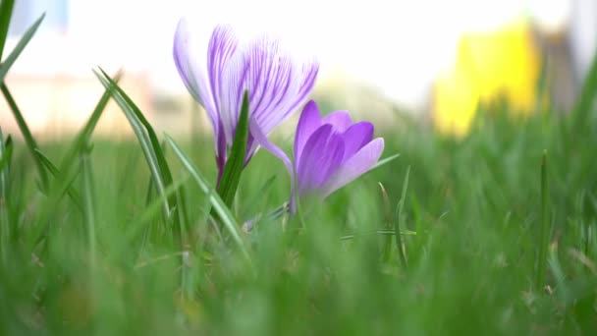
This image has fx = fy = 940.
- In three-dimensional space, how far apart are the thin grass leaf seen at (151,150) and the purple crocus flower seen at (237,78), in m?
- 0.039 m.
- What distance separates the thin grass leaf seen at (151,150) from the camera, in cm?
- 31.8 cm.
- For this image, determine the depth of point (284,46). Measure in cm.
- 30.7 cm.
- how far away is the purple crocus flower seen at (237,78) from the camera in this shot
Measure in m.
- 0.308 m.
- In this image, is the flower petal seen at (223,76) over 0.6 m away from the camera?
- No.
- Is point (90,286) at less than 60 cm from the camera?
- Yes.
